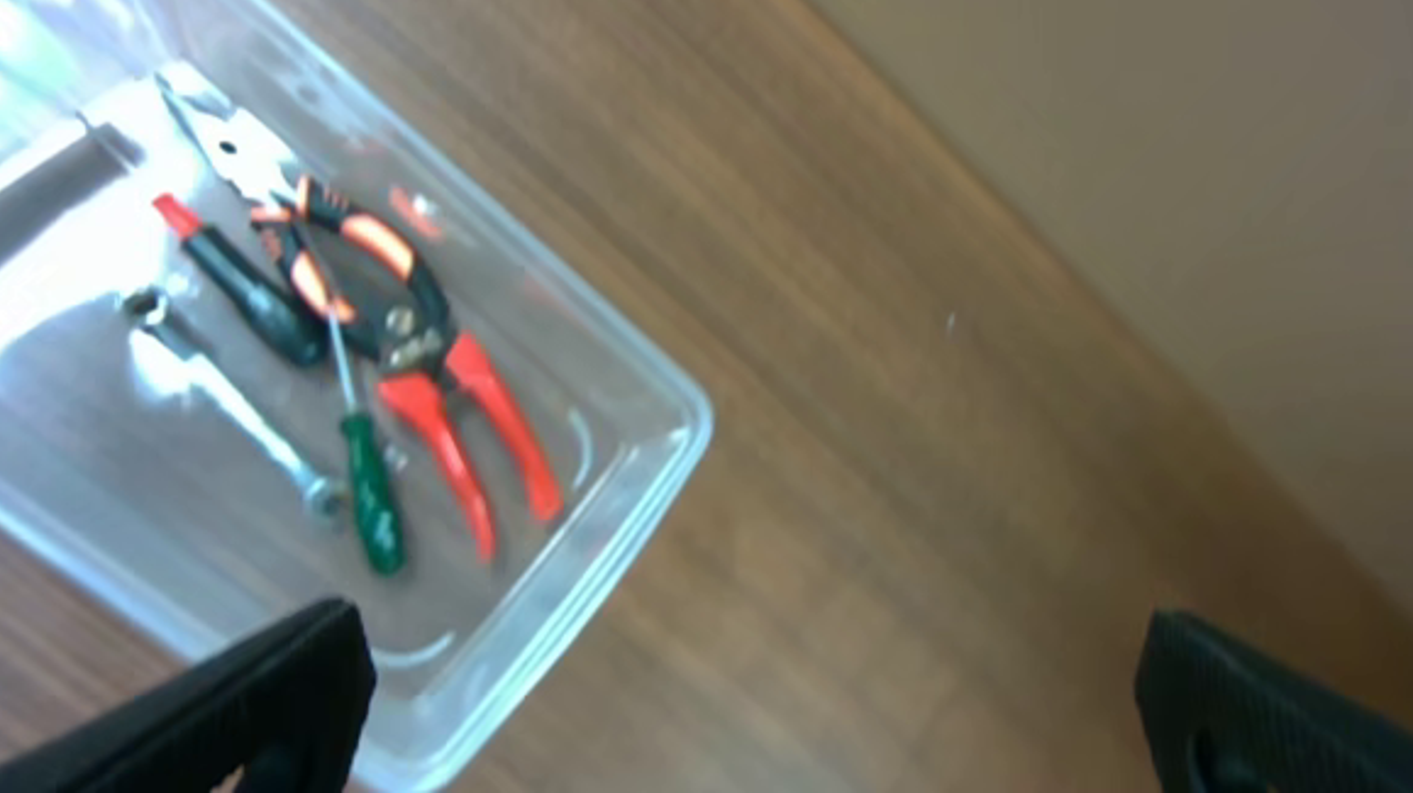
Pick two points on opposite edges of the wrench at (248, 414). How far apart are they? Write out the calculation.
Real size ≈ 12.9 cm
Edges: (134, 293), (338, 510)
Apparent size = √((338 − 134)² + (510 − 293)²) = 298 px
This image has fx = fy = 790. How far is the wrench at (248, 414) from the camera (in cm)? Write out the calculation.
Distance = focal length × real size / apparent size = 790 × 12.9 / 298 = 34.2 cm
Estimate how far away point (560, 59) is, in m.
0.455
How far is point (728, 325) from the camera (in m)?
0.458
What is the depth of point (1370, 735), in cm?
6.4
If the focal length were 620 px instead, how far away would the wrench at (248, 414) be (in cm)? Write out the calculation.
Distance = focal length × real size / apparent size = 620 × 12.9 / 298 = 26.8 cm
